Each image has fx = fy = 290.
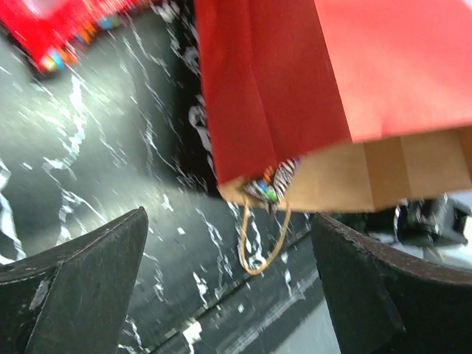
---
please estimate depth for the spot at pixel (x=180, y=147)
30.4 centimetres
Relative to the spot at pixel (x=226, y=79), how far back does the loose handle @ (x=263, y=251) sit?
15.8 centimetres
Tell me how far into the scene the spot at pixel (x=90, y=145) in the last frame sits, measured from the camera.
25.1 centimetres
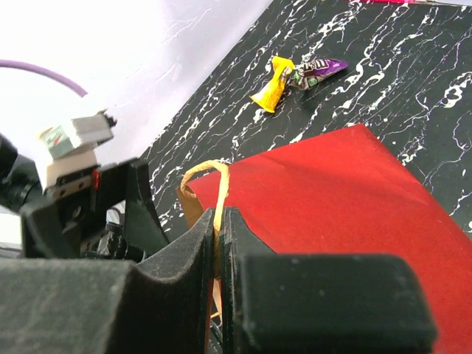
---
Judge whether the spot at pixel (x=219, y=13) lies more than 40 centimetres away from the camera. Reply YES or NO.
YES
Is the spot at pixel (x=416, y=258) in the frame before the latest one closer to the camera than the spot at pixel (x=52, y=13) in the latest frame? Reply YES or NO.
YES
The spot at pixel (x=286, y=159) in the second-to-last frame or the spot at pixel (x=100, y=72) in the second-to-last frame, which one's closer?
the spot at pixel (x=286, y=159) in the second-to-last frame
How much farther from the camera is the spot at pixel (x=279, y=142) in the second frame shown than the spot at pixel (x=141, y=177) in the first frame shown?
29.9 centimetres
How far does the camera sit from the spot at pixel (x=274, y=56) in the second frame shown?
70.6 centimetres
